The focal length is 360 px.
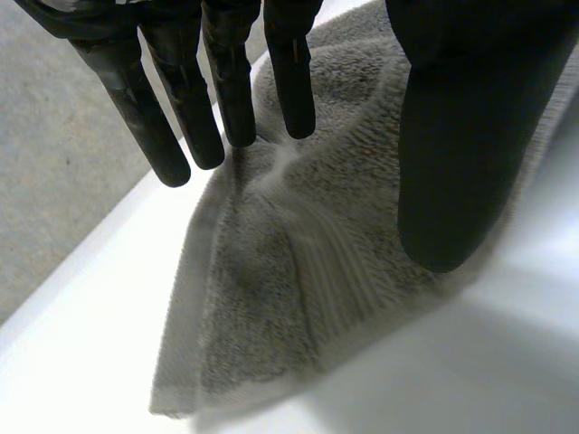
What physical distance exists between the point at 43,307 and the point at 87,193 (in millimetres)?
203

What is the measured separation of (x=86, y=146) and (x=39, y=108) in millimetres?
80

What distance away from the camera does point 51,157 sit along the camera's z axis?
55.2cm

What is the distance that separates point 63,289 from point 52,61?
346mm

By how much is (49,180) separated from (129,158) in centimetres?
12.5

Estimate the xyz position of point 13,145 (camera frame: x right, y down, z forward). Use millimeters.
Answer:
(-413, -112, 525)

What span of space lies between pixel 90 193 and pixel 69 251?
4.06 inches

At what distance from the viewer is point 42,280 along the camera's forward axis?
1.866 ft

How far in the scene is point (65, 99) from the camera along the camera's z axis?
55.0cm

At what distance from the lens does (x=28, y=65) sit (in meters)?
0.519

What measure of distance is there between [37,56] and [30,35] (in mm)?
28

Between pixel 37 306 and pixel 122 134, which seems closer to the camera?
pixel 37 306

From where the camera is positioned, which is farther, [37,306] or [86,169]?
[86,169]

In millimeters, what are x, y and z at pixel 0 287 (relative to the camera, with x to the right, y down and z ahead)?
(-447, 104, 543)

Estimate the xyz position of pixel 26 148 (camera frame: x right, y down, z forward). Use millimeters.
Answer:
(-400, -108, 534)

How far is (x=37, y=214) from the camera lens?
0.554 meters

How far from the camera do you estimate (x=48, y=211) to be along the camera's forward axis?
56.1 centimetres

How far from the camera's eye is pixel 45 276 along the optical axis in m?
0.571

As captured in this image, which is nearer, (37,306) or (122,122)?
(37,306)

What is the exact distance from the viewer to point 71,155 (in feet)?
1.857

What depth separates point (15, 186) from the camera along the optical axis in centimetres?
53.4
